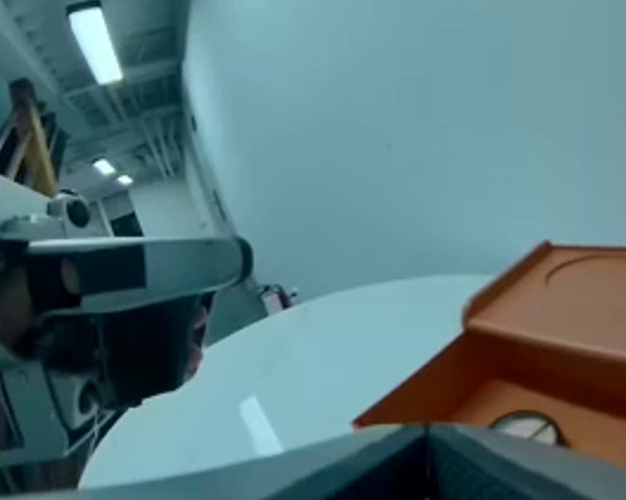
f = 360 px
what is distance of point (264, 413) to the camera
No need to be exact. In camera coordinates, point (264, 413) has a depth of 36 cm.
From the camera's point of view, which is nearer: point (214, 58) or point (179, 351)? In the depth comparison of point (214, 58) and point (179, 351), the closer one is point (179, 351).
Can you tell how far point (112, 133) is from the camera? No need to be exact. The camera's distance to point (112, 133) comes out to 435 cm.
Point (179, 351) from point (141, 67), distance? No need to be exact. The real-world distance between point (179, 351) and point (141, 67) is approximately 367 cm.
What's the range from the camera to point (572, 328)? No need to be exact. The camera's distance to point (572, 328) comes out to 18 cm.
